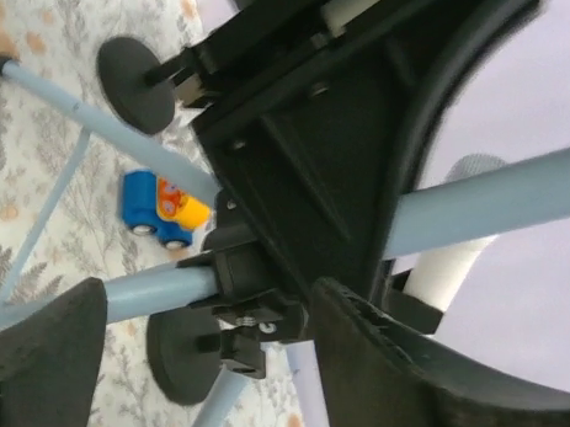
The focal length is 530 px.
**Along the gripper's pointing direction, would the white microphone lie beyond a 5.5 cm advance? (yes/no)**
Yes

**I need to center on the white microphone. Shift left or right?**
Right

